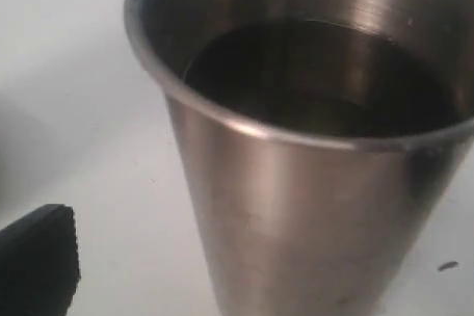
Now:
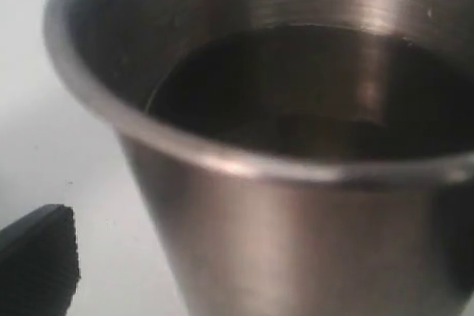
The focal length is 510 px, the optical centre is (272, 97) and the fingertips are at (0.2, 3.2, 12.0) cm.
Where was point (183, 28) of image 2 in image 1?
[213, 16]
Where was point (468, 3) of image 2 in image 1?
[439, 19]
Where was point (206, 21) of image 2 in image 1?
[231, 11]
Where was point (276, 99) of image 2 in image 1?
[282, 77]
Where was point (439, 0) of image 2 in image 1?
[418, 13]
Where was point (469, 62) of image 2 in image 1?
[435, 64]
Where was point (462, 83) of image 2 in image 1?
[429, 79]
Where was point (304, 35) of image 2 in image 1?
[308, 28]
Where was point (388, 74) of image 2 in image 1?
[372, 65]
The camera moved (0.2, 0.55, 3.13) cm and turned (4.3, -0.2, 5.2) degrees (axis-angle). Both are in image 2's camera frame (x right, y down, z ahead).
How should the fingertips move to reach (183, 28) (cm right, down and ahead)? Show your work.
Same point in image 1: (213, 16)
Lens distortion: small
With the camera's turn undone = (213, 16) rotated by (-4.3, 0.2, -5.2) degrees = (210, 60)
Parallax in y = 60 - 28 = 32 px
Pixels from centre = 60 - 97 = -37 px
Depth = (focal length * move down - pixels from centre * move ahead) / parallax = (510 * 0.55 - (-37) * 3.13) / 32 = (280.5 - (-115.81)) / 32 = 396.31 / 32 = 12.4 cm
Right of the camera = (x - centre x) * depth / focal length = (183 - 272) * 12.4 / 510 = -2.2 cm
Down from the camera = (y - centre y) * depth / focal length = (28 - 97) * 12.4 / 510 = -1.7 cm
From the fingertips = (right, down, depth) - fingertips = (-2.2, -1.7, 12.4) - (0.2, 3.2, 12.0) = (-2.4, -4.9, 0.4) cm
Would closing now pinch that exact spot? no
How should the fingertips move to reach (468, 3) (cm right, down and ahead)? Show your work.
Same point in image 1: (439, 19)
Lens distortion: small
With the camera's turn undone = (439, 19) rotated by (-4.3, 0.2, -5.2) degrees = (433, 43)
Parallax in y = 43 - 3 = 40 px
Pixels from centre = 43 - 97 = -54 px
Depth = (focal length * move down - pixels from centre * move ahead) / parallax = (510 * 0.55 - (-54) * 3.13) / 40 = (280.5 - (-169.02)) / 40 = 449.52 / 40 = 11.2 cm
Right of the camera = (x - centre x) * depth / focal length = (468 - 272) * 11.2 / 510 = 4.3 cm
Down from the camera = (y - centre y) * depth / focal length = (3 - 97) * 11.2 / 510 = -2.1 cm
From the fingertips = (right, down, depth) - fingertips = (4.3, -2.1, 11.2) - (0.2, 3.2, 12.0) = (4.1, -5.3, -0.8) cm
Would closing now pinch that exact spot? no
